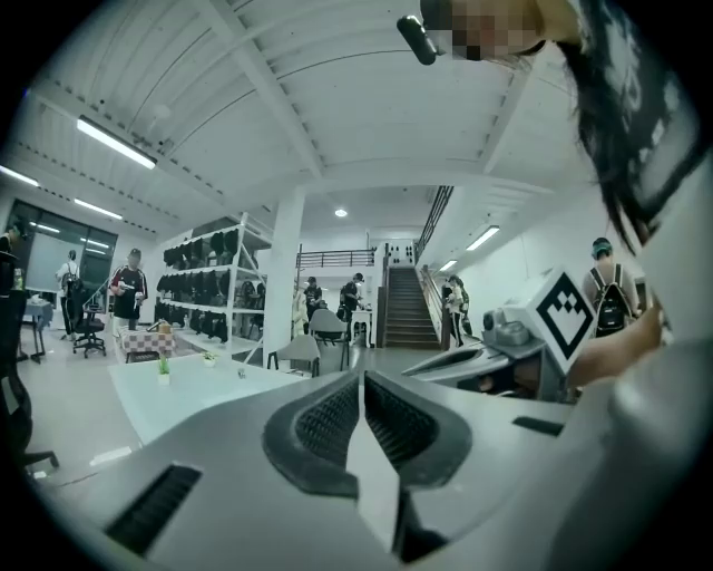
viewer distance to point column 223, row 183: 201 centimeters
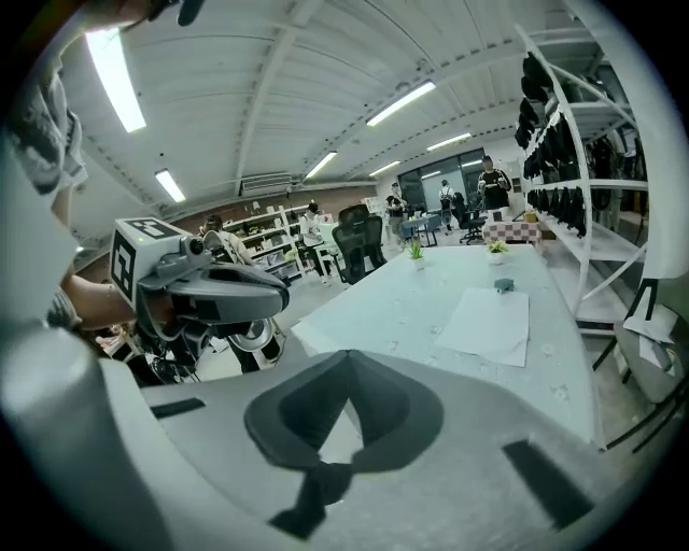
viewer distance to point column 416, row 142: 366 centimeters
